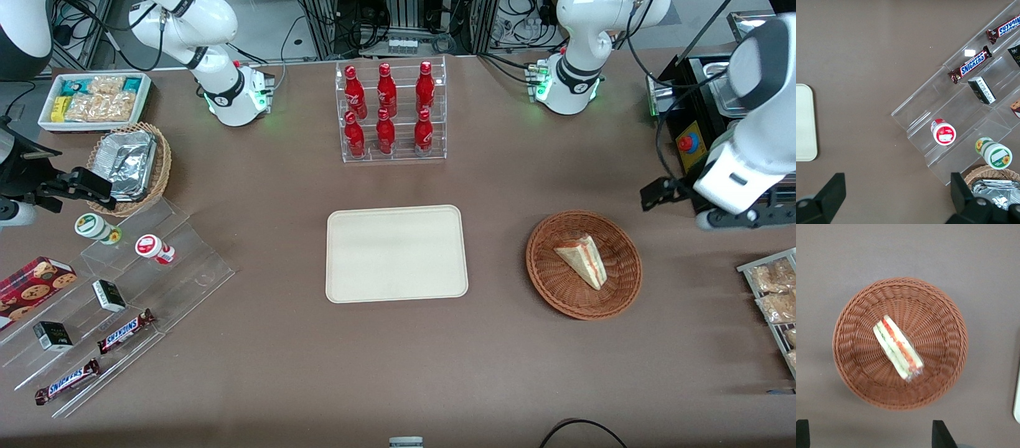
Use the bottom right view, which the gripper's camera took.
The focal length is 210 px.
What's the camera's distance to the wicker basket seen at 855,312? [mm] 460 millimeters.
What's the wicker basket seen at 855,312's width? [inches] 11.5 inches.
